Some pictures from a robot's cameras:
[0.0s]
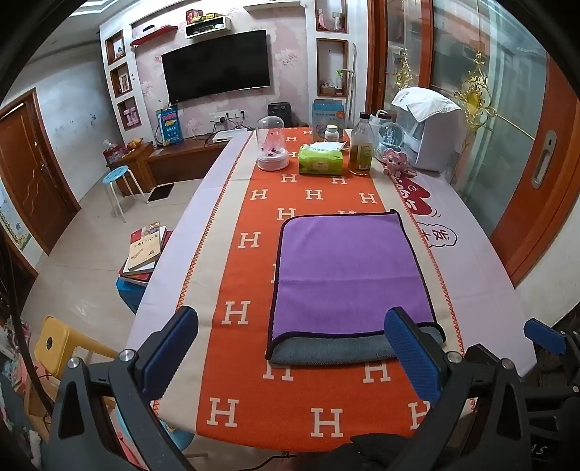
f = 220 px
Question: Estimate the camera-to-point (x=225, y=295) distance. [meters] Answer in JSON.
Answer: {"value_m": 0.40}

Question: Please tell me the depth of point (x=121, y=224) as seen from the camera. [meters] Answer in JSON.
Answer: {"value_m": 1.80}

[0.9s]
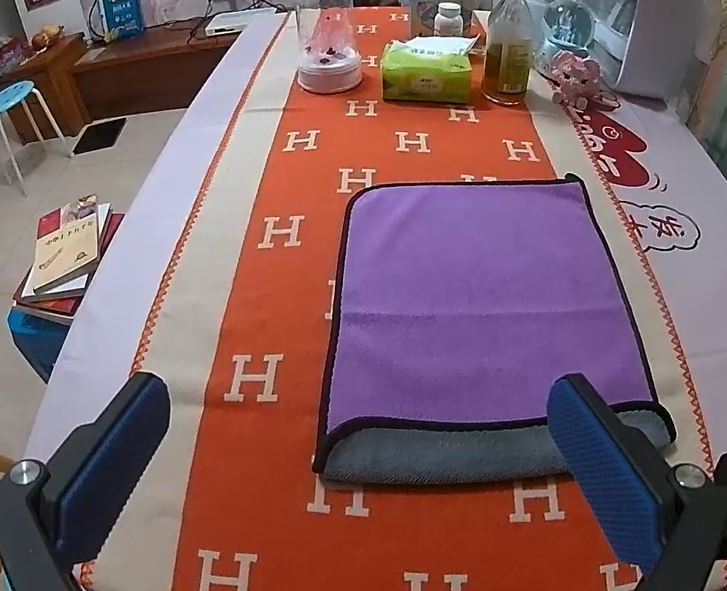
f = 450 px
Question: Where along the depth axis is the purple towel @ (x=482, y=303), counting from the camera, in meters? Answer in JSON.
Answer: {"value_m": 0.42}

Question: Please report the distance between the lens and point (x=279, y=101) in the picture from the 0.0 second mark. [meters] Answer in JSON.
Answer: {"value_m": 1.97}

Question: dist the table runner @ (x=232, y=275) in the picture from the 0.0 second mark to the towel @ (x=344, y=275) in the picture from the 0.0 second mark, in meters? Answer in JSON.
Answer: {"value_m": 0.22}

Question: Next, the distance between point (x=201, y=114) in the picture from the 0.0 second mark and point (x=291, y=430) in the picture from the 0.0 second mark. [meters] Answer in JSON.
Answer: {"value_m": 2.67}

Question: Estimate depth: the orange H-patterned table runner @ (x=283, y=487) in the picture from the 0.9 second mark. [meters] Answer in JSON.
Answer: {"value_m": 0.33}

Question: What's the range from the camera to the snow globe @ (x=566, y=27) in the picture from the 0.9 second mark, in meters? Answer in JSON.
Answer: {"value_m": 0.64}

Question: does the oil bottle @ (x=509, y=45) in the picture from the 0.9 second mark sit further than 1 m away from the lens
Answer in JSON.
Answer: {"value": false}

